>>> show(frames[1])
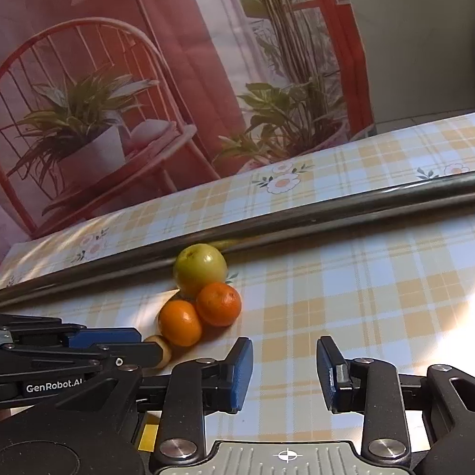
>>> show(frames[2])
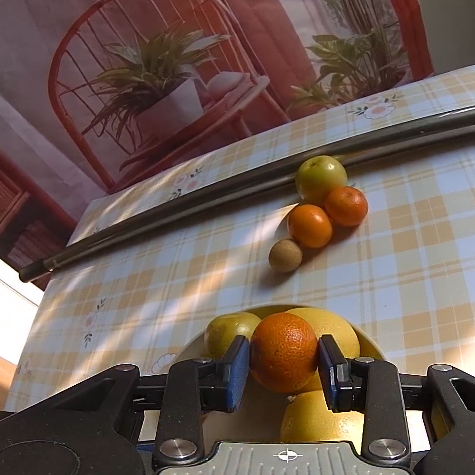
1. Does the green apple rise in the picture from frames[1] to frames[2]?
Yes.
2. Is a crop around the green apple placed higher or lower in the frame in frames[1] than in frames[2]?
Lower.
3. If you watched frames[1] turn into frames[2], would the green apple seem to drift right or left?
Right.
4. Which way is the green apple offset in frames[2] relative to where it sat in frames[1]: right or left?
Right.
